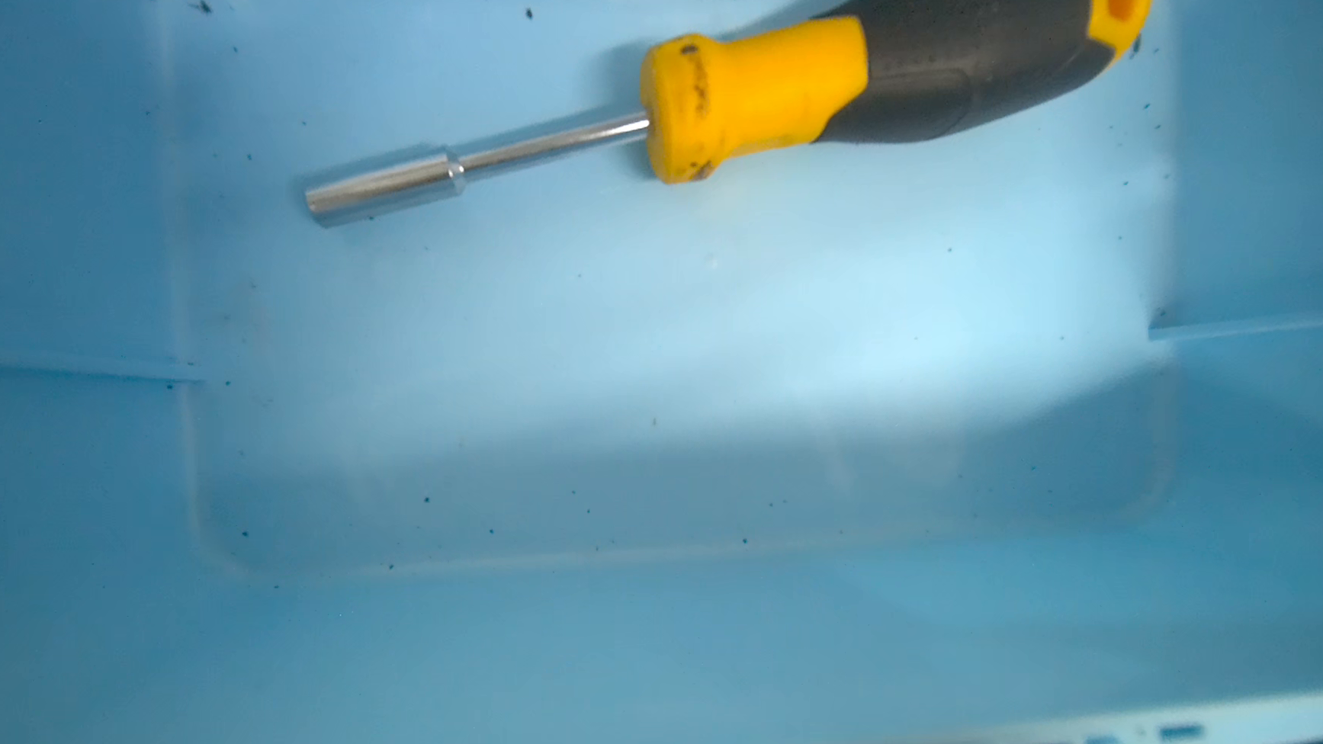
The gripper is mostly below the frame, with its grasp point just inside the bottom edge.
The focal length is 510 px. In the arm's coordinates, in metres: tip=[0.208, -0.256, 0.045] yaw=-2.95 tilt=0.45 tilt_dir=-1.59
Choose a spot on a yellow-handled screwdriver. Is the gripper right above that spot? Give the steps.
Yellow-handled screwdriver: at (912, 64)
Where the gripper would land: (598, 659)
Offset right in the picture ≈ 0.060 m
Offset up in the picture ≈ 0.119 m
Picture right, in the arm's axes = (cos(yaw), sin(yaw)) = (cos(-2.95), sin(-2.95)) = (-0.982, -0.190)
Picture up, in the arm's axes = (-sin(yaw), cos(yaw)) = (0.190, -0.982)
Move = offset right * picture right + offset up * picture up = 0.060 * (-0.982, -0.190) + 0.119 * (0.190, -0.982) = (-0.036, -0.128) m
Goal = tip + move = (0.208, -0.256) + (-0.036, -0.128) = (0.172, -0.384) m
Distance to move = sqrt((-0.036)^2 + (-0.128)^2) = 0.133 m
Lined up (within 0.02 m)? 0.133 >= 0.02, so no
